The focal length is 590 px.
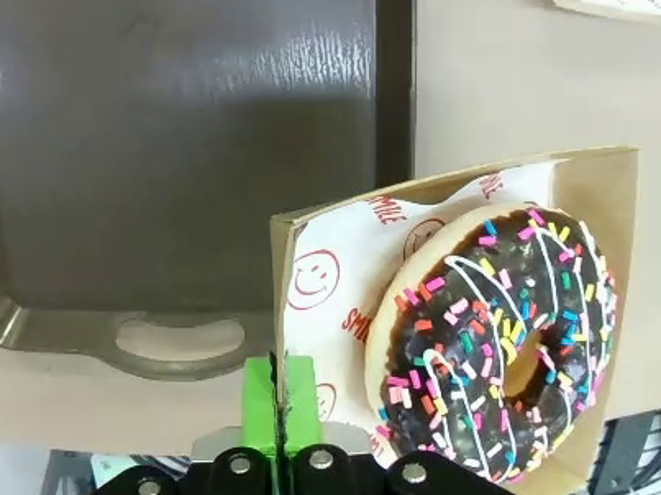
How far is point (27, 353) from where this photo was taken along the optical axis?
38.3 centimetres

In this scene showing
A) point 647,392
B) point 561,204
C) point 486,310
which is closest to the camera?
point 486,310

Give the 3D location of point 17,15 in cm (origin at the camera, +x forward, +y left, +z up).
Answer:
(30.6, 18.9, 14.0)

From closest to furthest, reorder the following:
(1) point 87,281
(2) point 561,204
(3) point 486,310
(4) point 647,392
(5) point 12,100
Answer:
(3) point 486,310 → (2) point 561,204 → (5) point 12,100 → (1) point 87,281 → (4) point 647,392

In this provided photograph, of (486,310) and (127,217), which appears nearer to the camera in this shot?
(486,310)

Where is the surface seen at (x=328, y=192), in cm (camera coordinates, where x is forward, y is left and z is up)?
(36.4, 0.1, 3.4)

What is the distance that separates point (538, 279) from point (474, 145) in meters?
0.22

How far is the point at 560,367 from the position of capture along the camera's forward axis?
7.01 inches

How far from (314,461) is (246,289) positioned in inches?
10.98

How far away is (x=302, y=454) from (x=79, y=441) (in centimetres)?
37.2

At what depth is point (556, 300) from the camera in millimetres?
170

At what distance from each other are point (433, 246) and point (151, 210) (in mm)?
244

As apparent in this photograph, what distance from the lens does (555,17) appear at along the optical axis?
13.62 inches

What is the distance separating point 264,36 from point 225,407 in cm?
25.4

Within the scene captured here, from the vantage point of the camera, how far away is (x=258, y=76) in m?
0.34

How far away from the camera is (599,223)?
0.594ft

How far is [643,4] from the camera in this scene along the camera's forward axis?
34.7 cm

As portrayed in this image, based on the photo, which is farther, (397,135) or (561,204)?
(397,135)

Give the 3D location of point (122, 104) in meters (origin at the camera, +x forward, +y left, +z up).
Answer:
(0.332, 0.124, 0.085)

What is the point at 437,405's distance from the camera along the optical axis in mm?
160

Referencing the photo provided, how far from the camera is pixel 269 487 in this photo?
103 millimetres

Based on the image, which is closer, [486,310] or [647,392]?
[486,310]

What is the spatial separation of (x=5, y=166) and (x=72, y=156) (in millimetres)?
48
